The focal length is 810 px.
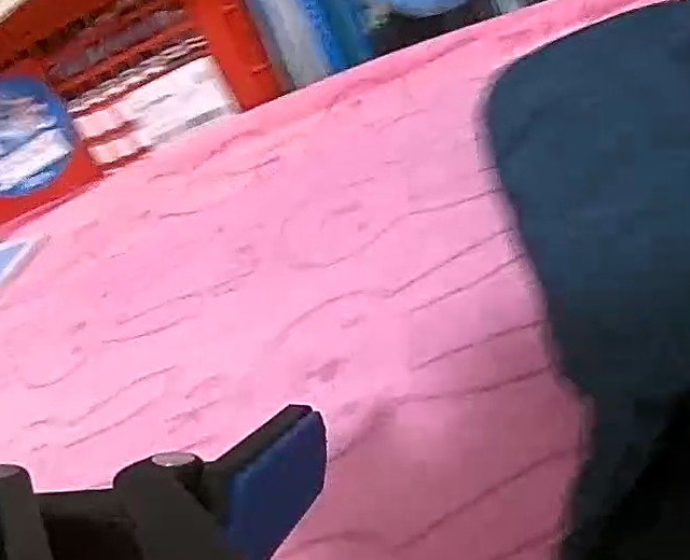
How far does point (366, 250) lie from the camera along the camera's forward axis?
28.7cm

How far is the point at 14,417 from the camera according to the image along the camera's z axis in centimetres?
31.1

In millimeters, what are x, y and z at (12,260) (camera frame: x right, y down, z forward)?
(-206, -9, 468)

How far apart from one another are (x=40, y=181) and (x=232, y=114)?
146 millimetres

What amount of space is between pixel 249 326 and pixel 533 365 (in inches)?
4.50

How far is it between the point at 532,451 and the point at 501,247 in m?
0.088

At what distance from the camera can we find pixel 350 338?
248mm

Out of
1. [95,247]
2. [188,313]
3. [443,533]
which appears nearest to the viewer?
[443,533]

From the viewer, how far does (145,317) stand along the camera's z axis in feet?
1.072

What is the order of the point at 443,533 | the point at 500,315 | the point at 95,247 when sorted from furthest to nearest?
the point at 95,247 > the point at 500,315 > the point at 443,533

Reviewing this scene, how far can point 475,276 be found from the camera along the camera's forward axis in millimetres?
244

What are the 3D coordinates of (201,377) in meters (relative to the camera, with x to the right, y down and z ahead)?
(-0.049, 0.033, 0.269)

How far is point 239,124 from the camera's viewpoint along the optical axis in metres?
0.441

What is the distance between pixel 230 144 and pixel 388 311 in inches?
8.73

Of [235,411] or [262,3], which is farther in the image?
[262,3]

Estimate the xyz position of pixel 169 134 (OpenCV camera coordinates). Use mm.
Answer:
(-106, -84, 467)

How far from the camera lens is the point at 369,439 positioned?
0.680ft

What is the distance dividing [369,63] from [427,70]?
0.116 feet

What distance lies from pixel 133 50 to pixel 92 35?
0.027 meters

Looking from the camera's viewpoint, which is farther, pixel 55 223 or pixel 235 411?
pixel 55 223

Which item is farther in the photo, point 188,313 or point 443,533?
point 188,313

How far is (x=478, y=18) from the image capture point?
1.368ft

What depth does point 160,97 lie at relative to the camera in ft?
1.495
